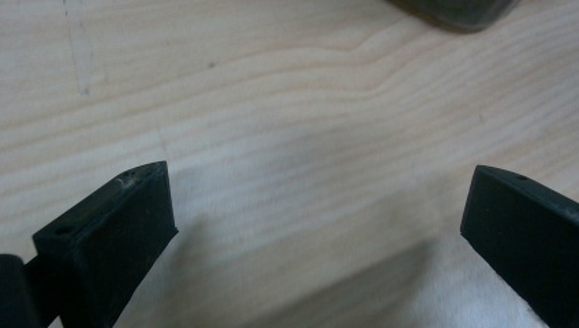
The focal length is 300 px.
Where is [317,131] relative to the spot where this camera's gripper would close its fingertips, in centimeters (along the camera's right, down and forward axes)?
(0.2, -2.1, 0.9)

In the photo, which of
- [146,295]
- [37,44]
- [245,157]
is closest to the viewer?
[146,295]

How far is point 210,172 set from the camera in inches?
4.46

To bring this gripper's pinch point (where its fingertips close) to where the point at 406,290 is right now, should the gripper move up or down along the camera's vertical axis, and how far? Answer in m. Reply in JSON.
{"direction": "down", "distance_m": 0.034}

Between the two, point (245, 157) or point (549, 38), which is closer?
point (245, 157)

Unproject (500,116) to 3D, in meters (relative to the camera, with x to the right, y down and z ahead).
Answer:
(0.093, -0.021, 0.130)

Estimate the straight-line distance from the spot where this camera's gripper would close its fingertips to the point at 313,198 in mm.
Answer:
6

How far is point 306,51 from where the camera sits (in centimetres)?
14.2

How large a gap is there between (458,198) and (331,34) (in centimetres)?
9.6

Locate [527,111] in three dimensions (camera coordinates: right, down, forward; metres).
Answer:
(0.107, -0.024, 0.132)

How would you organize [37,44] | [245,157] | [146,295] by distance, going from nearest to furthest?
[146,295]
[245,157]
[37,44]

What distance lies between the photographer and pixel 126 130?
12.0cm

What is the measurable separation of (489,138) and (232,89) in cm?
11.2

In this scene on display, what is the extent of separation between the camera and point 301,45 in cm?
14.4

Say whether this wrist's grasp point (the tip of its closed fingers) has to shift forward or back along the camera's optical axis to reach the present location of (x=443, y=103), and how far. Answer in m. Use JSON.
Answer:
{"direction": "forward", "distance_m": 0.019}

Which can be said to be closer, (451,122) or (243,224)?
(243,224)

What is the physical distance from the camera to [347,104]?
13.0cm

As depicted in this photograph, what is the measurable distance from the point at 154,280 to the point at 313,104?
0.090m

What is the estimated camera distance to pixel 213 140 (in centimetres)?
11.9

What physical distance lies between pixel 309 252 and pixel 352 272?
16mm

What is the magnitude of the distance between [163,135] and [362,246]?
88 millimetres

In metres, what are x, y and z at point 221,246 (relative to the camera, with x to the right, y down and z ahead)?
(-0.023, 0.028, 0.102)

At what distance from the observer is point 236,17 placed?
15.1 centimetres

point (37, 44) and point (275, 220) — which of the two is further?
point (37, 44)

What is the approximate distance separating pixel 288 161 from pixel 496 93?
10.3 cm

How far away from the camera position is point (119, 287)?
6.5cm

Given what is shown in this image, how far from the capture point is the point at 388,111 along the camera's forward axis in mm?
129
